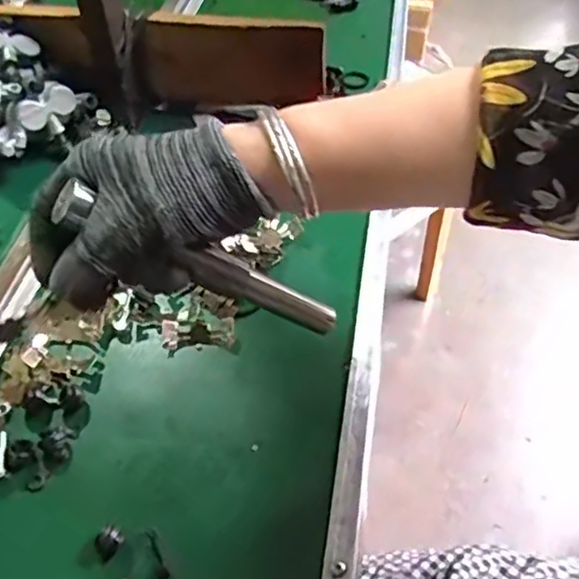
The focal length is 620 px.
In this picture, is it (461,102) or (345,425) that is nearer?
(461,102)

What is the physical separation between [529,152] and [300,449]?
234mm

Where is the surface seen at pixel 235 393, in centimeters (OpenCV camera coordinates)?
(-3.8, 7.3, 44.4)

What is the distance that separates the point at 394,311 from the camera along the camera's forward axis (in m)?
1.346

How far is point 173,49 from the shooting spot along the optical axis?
0.604m

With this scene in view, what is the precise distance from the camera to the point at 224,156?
29.1 cm

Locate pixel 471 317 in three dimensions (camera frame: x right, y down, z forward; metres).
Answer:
(0.394, 0.060, 1.348)

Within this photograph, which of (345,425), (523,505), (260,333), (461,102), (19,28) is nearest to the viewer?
(461,102)

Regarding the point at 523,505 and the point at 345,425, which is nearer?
the point at 345,425

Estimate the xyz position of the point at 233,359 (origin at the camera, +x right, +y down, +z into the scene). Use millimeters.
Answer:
(-40, 51, 460)

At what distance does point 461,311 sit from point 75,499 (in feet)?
3.537

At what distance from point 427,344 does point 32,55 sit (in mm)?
949

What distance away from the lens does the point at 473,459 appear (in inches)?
46.38

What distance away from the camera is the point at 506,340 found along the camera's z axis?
130.5 cm

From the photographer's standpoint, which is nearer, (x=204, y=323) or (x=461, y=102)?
(x=461, y=102)

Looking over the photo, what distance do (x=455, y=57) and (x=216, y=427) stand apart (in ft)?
6.024

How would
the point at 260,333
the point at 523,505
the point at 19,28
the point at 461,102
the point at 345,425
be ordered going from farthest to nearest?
the point at 523,505 → the point at 19,28 → the point at 260,333 → the point at 345,425 → the point at 461,102

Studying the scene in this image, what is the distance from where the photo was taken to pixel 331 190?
0.311m

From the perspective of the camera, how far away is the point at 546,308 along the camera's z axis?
128.1 cm

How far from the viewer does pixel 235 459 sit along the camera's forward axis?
1.351 feet

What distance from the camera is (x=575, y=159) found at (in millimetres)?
307

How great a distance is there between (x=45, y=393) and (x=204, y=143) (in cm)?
24.4

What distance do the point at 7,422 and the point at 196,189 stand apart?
24.5 cm
